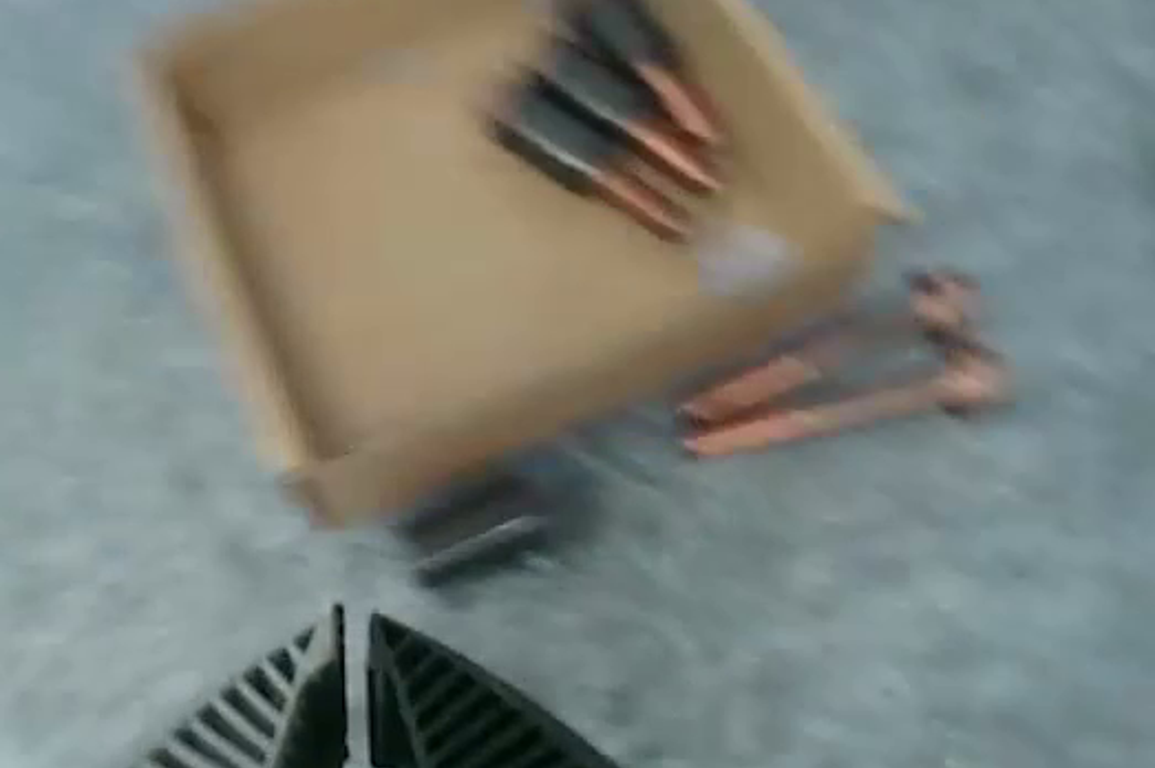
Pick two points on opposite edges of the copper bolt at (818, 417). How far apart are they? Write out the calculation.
Actual span ≈ 8.6 cm
Endpoints: (688, 450), (1005, 371)
Span in pixels = √((1005 - 688)² + (450 - 371)²) = 327 px
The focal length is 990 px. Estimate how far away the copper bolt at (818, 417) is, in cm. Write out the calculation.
Depth = focal length · actual span / span in pixels = 990 · 8.6 / 327 = 26.0 cm
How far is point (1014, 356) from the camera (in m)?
0.268
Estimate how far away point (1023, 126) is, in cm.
29.6
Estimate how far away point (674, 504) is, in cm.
26.9
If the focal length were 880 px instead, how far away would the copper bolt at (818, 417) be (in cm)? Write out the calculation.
Depth = focal length · actual span / span in pixels = 880 · 8.6 / 327 = 23.1 cm
